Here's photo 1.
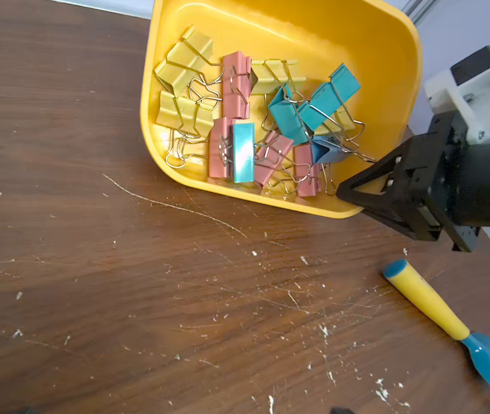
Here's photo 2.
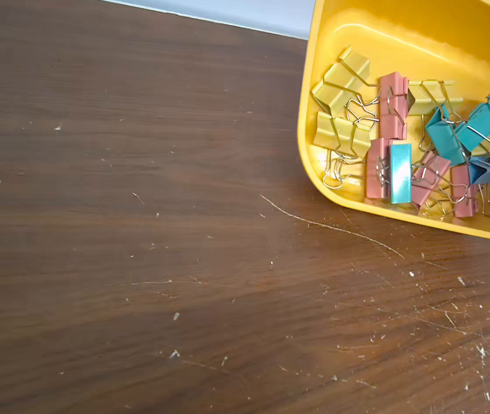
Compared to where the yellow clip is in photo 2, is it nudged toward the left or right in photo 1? left
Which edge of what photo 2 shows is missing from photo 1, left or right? left
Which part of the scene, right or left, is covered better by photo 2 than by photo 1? left
